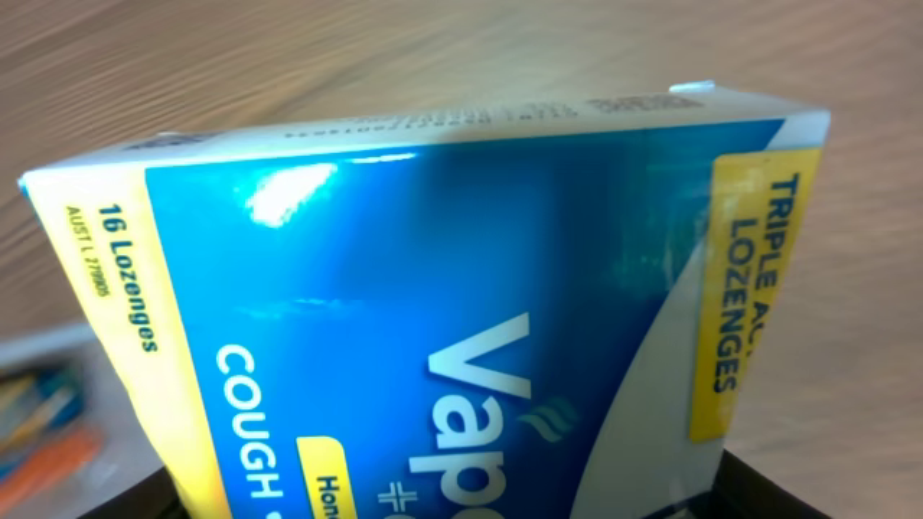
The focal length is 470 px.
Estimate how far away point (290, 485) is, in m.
0.064
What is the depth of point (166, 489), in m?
0.060
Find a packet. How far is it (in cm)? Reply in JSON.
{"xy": [427, 307], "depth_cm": 5.5}
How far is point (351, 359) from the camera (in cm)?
5.8
